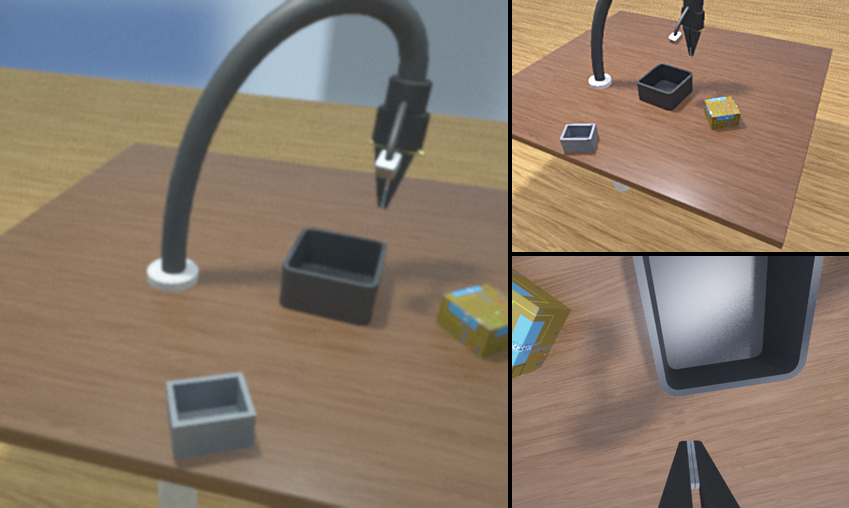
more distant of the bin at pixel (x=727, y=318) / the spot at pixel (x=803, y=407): The spot at pixel (x=803, y=407).
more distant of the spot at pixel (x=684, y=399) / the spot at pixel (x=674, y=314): The spot at pixel (x=684, y=399).
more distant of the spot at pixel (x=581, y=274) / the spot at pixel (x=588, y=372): The spot at pixel (x=588, y=372).
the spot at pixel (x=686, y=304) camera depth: 21.1 centimeters.
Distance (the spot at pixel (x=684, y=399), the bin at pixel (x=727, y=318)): 13.7 centimeters.
